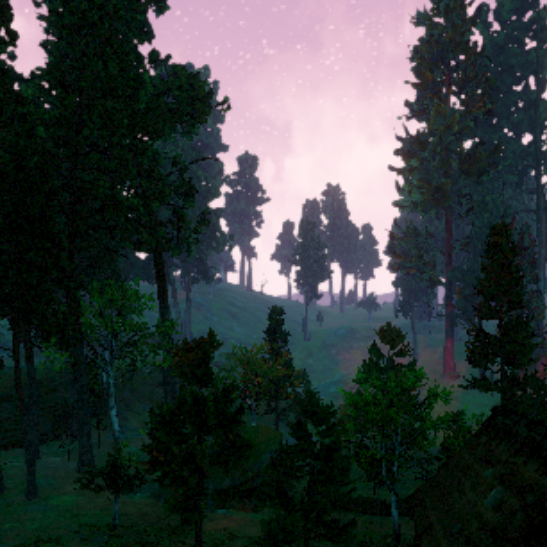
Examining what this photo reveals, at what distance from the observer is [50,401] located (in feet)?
210

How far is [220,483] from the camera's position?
3944cm

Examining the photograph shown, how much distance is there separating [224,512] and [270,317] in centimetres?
3110

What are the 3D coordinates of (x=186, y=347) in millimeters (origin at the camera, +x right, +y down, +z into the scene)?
(-4157, 3886, 28396)

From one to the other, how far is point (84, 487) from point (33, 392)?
77.9ft

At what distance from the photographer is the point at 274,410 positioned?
210 ft

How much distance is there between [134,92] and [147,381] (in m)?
38.1

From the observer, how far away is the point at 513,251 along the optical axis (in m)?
55.5

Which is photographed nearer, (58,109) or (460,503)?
(460,503)

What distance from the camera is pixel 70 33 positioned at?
165 feet

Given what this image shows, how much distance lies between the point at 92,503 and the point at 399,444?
75.6 ft

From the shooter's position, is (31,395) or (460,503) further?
(31,395)

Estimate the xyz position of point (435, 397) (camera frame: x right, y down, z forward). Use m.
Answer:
(8.20, 6.38, 27.60)

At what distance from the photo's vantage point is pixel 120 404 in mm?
71217

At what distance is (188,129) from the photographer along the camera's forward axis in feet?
202

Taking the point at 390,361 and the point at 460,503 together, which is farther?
the point at 390,361

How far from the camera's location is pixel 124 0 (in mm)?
64207

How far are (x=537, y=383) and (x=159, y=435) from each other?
31043 mm

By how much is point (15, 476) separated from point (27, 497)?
18.4 ft

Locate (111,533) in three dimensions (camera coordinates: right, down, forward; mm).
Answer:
(-9683, 15731, 32997)

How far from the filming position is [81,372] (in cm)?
4789
